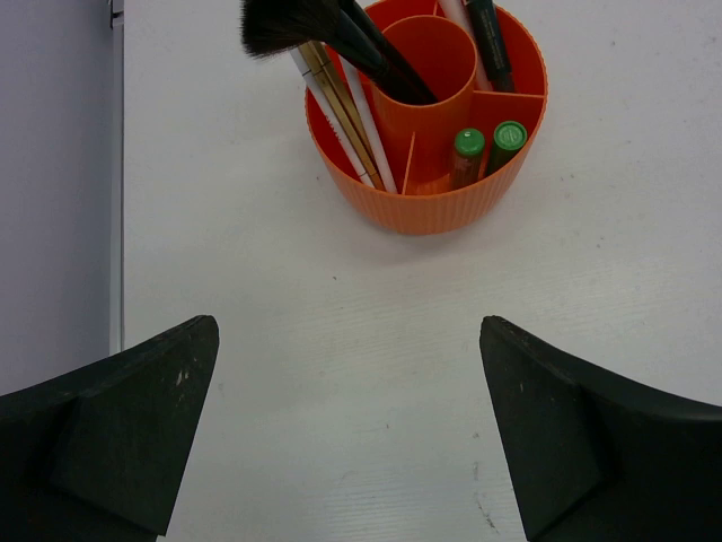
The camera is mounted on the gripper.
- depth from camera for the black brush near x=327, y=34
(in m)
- Somewhere near 0.202m.
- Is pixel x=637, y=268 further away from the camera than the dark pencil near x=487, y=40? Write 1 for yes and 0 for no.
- 1
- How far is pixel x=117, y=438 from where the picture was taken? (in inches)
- 3.5in.
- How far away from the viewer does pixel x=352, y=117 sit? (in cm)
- Maybe 27.9cm.
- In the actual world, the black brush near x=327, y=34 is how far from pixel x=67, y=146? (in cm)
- Around 31.9cm.
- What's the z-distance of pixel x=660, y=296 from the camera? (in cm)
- Its depth is about 30.9cm.
